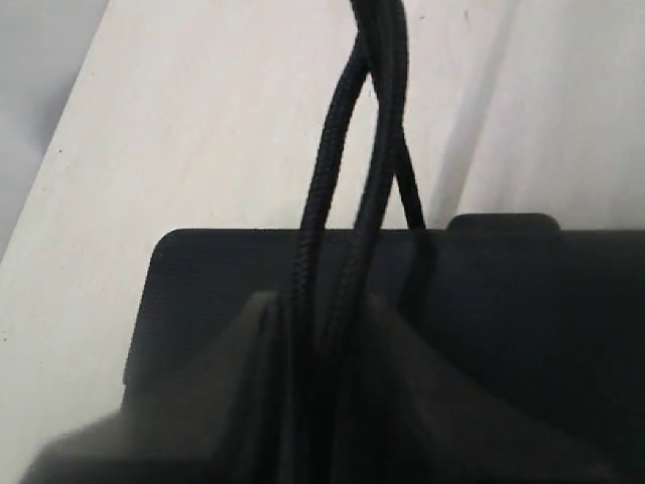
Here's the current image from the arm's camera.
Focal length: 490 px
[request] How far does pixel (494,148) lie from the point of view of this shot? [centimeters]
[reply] 21.0 centimeters
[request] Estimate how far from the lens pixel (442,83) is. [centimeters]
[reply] 23.3 centimeters
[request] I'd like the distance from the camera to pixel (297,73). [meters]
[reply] 0.286 meters
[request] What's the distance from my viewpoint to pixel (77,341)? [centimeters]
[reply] 31.2 centimeters
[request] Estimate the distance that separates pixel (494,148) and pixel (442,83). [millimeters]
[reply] 44 millimeters
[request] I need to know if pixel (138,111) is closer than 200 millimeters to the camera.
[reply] nope
